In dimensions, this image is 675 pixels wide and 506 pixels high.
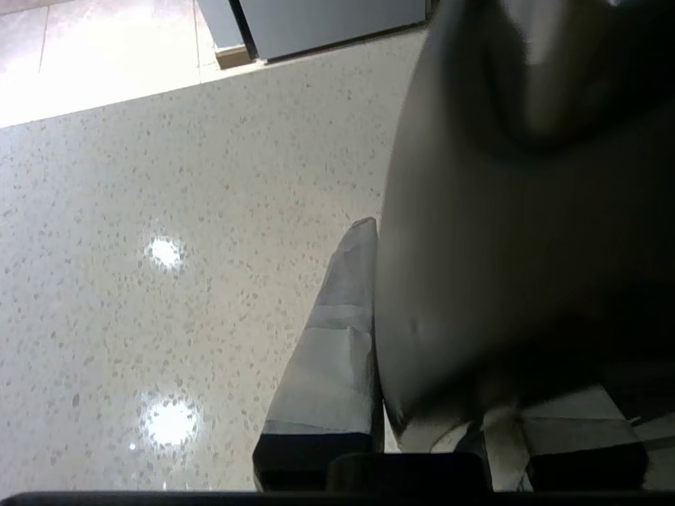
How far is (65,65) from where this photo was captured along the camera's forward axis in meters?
1.815

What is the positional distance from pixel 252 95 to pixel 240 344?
19.2 cm

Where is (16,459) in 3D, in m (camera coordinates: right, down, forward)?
(-0.170, 0.110, 0.256)

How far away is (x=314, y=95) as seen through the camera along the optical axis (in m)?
0.344

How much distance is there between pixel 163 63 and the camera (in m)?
1.740

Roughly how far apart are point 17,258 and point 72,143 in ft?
0.317

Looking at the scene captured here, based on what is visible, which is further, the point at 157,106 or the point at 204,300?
the point at 157,106

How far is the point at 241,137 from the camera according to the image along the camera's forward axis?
1.104 feet

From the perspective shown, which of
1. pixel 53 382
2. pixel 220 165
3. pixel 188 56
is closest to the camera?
pixel 53 382

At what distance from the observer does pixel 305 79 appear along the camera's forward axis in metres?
0.353

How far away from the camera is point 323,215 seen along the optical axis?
296 millimetres

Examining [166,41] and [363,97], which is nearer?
[363,97]

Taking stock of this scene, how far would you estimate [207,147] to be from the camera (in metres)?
0.336

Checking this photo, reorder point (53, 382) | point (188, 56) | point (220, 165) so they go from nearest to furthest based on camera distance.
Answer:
1. point (53, 382)
2. point (220, 165)
3. point (188, 56)

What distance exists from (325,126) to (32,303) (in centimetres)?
22.0

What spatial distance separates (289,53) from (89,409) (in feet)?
5.046

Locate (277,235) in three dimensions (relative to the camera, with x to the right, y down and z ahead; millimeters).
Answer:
(-37, -11, 294)

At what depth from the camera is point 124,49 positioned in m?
1.815

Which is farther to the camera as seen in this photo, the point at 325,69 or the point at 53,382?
the point at 325,69

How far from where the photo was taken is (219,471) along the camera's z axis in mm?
235

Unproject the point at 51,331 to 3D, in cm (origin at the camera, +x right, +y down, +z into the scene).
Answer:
(-17.1, 4.7, 28.8)

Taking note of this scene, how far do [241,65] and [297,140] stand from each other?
1.480 metres

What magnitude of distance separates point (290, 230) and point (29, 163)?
21.3cm
